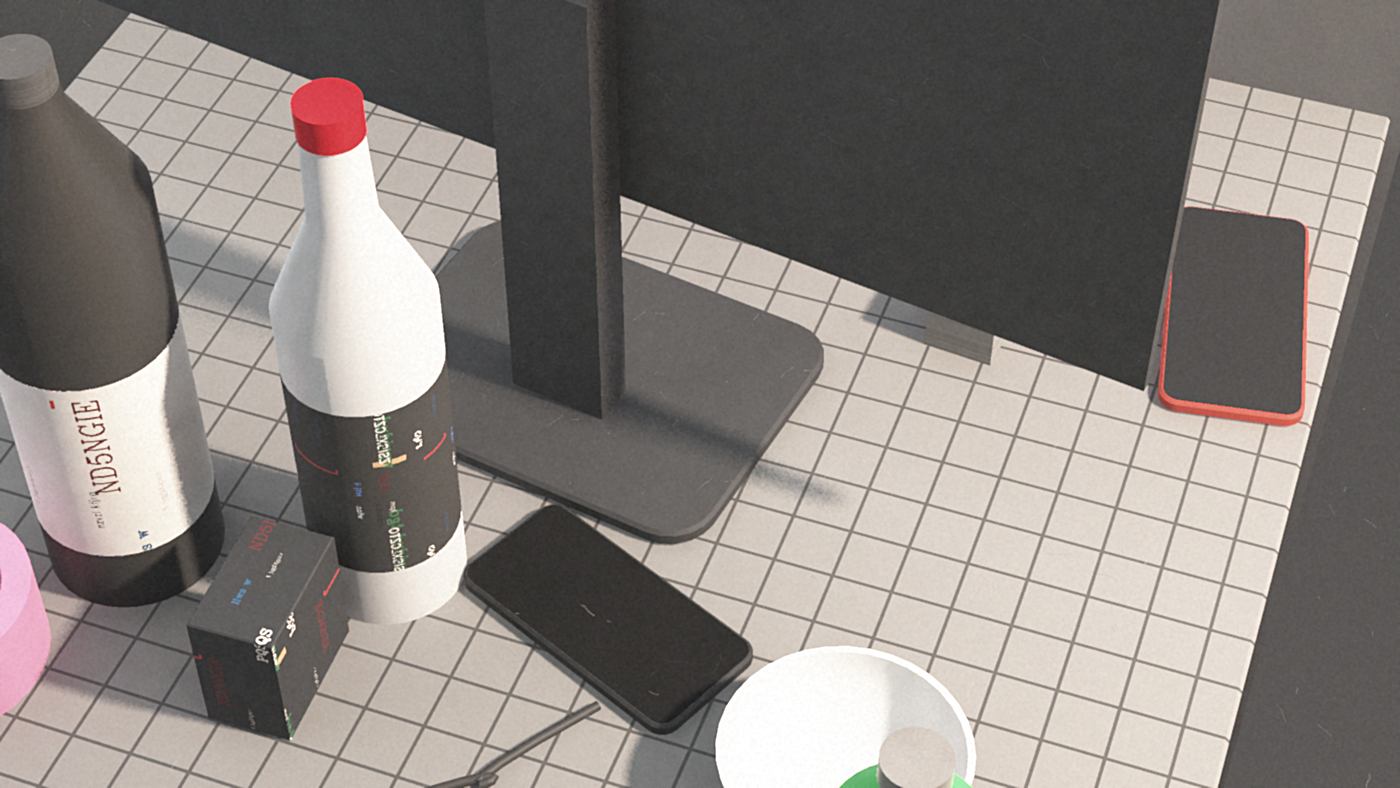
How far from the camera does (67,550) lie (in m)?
1.19

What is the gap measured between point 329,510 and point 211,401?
0.615 feet

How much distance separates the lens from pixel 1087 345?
43.84 inches

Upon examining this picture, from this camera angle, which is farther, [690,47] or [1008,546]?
[1008,546]

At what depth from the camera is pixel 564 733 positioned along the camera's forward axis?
1.16 meters

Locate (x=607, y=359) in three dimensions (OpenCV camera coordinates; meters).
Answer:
(-0.048, -0.018, 1.264)

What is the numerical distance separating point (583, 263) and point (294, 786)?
28.9 centimetres

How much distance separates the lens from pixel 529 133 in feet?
3.83

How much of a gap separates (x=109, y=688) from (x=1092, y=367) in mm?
492

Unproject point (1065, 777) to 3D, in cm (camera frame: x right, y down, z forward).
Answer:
(17.1, 17.9, 114.5)

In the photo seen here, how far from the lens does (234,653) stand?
111.9cm

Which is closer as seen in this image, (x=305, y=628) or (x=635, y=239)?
(x=305, y=628)

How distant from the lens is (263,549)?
1.15m

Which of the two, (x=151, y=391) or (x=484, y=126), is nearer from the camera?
(x=151, y=391)

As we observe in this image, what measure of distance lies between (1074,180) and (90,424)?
0.46m

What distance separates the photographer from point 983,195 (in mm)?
1085

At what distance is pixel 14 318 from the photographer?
3.514 ft
